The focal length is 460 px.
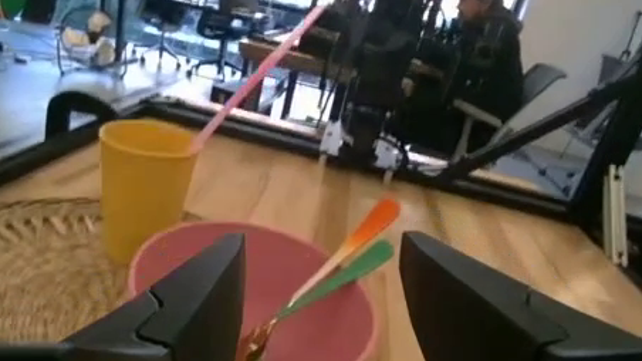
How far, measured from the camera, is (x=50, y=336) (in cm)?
28.5

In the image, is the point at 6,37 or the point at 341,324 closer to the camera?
the point at 341,324

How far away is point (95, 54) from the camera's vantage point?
4.022 meters

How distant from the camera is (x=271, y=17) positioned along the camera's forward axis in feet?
13.673

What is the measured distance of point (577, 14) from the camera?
391.4 cm

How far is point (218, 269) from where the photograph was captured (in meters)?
0.082

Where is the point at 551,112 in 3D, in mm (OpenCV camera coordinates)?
(346, -102, 718)

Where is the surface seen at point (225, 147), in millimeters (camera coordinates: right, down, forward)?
(-152, -52, 711)

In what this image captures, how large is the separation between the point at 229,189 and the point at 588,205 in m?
0.558

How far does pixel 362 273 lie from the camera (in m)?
0.307

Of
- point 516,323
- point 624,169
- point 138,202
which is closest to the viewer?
point 516,323

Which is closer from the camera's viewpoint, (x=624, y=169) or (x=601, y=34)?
(x=624, y=169)

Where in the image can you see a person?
(487,29)

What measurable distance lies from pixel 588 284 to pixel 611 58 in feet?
13.564

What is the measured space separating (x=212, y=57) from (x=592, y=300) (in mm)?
4158

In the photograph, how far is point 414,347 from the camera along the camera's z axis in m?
0.379

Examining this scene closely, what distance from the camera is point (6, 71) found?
368.2 centimetres

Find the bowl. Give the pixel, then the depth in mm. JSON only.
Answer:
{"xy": [296, 327], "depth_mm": 318}

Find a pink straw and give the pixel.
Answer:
(253, 78)

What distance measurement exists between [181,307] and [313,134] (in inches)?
29.95
